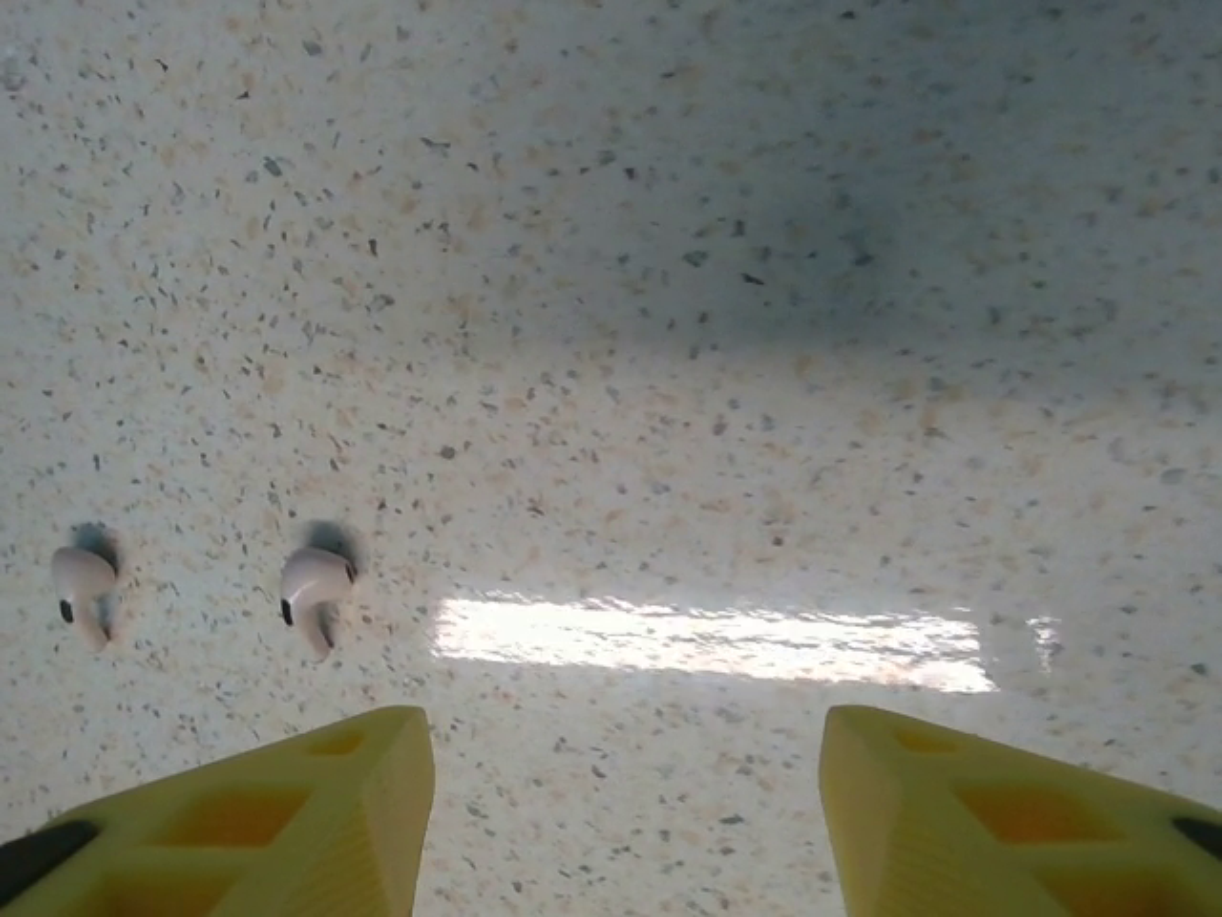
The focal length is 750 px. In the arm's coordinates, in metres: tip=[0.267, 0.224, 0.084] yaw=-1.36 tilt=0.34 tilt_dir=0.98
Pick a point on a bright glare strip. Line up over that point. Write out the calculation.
Bright glare strip: pixel (707, 640)
Going straight down, the gripper lands at: (705, 553)
Offset right in the picture ≈ 0.000 m
Offset up in the picture ≈ -0.022 m
Picture right, in the arm's axes = (cos(yaw), sin(yaw)) = (cos(-1.36), sin(-1.36)) = (0.209, -0.978)
Picture up, in the arm's axes = (-sin(yaw), cos(yaw)) = (0.978, 0.209)
Move = offset right * picture right + offset up * picture up = 0.000 * (0.209, -0.978) + (-0.022) * (0.978, 0.209) = (-0.022, -0.005) m
Goal = tip + move = (0.267, 0.224) + (-0.022, -0.005) = (0.245, 0.219) m
Length of the move = sqrt((-0.022)^2 + (-0.005)^2) = 0.023 m
Lined up before moving (within 0.02 m)? 0.023 >= 0.02, so no
